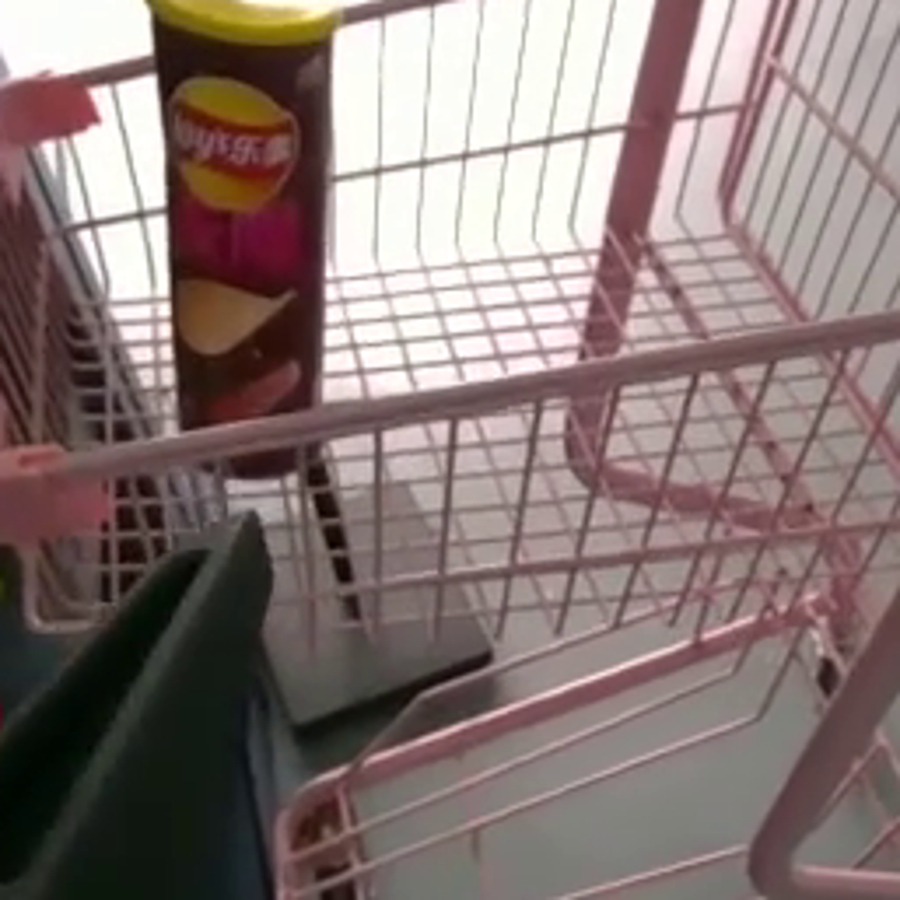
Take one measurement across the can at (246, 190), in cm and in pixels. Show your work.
True size ~ 5.8 cm
Edges: (171, 196), (328, 184)
Size in pixels = sqrt((328 - 171)**2 + (196 - 184)**2) = 157 px
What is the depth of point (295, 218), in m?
0.451
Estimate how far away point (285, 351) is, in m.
0.490
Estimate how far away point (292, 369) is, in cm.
49.7
